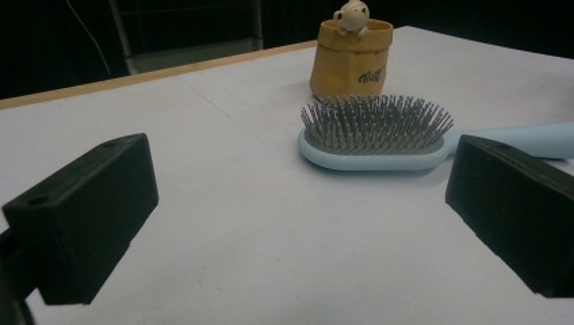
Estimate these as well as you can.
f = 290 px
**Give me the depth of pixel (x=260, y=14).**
It's 1742 millimetres away.

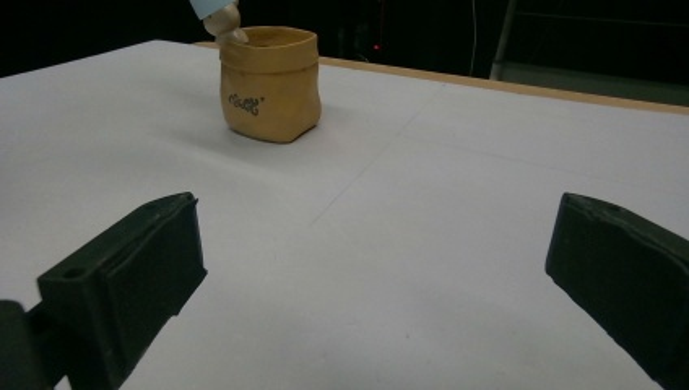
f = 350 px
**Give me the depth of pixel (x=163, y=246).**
It's 70 millimetres away.

